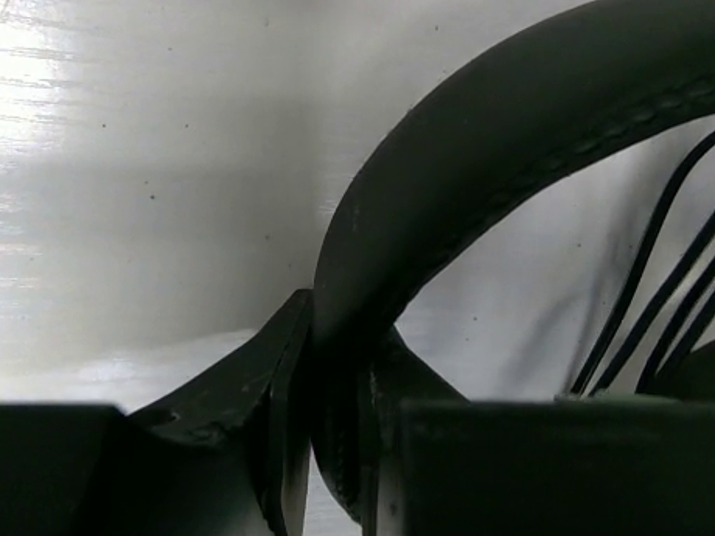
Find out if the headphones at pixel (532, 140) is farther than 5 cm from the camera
yes

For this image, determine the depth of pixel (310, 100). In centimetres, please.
13.2 cm

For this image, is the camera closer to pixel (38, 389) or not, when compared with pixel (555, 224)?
yes

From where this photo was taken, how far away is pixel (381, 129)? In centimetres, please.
14.1 cm

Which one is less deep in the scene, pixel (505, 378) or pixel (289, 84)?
pixel (289, 84)

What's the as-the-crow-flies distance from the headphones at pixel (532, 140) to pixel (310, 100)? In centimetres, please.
6.5 cm

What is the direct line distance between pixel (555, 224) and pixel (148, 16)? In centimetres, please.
11.6 cm

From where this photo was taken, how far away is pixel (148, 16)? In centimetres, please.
11.5 cm

